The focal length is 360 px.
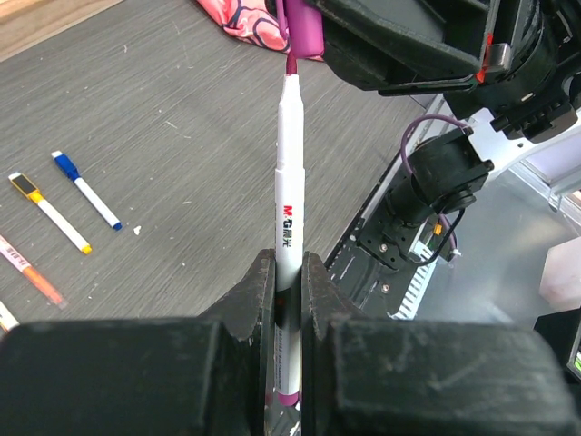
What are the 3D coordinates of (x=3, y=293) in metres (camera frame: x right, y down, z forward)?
(-0.264, 0.068, 0.323)

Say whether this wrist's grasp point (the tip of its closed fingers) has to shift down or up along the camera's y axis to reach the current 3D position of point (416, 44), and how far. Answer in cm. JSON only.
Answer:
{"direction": "up", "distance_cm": 7.8}

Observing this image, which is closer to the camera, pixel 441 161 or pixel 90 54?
pixel 441 161

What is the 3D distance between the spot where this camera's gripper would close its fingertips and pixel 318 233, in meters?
0.320

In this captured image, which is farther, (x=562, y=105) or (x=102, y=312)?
(x=102, y=312)

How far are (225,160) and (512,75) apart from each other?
1.108 ft

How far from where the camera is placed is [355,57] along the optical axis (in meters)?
0.144

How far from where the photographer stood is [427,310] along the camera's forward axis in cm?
47.1

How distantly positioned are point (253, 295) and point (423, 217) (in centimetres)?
43.5

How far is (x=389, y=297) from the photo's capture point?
458 millimetres

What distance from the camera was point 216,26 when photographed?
22.23 inches

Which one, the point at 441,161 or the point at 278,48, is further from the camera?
the point at 278,48

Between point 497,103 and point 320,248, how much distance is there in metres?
0.270

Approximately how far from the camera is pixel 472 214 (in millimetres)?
580

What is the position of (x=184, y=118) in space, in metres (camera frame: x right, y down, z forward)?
(-0.141, -0.134, 0.472)

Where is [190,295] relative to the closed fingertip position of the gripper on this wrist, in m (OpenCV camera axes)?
(-0.105, 0.064, 0.230)

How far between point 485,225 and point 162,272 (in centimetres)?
50.0

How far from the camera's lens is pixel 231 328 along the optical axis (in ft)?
0.241

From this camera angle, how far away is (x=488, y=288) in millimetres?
523

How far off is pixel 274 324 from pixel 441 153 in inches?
13.77

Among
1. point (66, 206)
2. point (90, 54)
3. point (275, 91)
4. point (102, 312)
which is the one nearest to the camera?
point (102, 312)

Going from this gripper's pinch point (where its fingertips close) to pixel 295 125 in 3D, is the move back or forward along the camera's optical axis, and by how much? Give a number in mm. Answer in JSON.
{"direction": "back", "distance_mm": 40}

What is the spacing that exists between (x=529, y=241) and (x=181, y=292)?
571mm

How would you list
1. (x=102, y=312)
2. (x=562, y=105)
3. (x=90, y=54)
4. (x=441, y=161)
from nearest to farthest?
(x=562, y=105) < (x=102, y=312) < (x=441, y=161) < (x=90, y=54)

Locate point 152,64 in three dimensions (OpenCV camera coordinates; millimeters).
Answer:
(-193, -217, 492)

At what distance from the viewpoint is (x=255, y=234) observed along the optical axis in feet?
1.428

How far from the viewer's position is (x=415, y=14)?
0.423 ft
